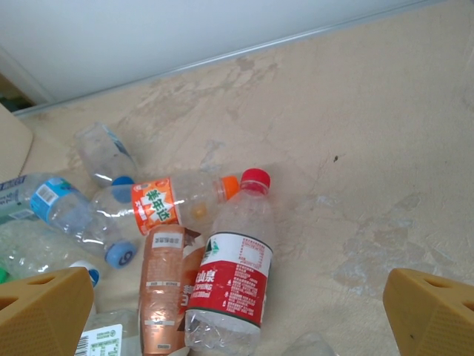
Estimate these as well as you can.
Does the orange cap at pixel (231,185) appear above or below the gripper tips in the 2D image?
Above.
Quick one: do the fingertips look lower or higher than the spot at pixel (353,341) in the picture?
Higher.
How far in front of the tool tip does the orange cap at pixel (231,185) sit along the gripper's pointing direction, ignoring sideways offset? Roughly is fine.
Approx. 22 cm.
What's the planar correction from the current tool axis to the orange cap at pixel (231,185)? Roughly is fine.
Left by 1 cm, then down by 8 cm.
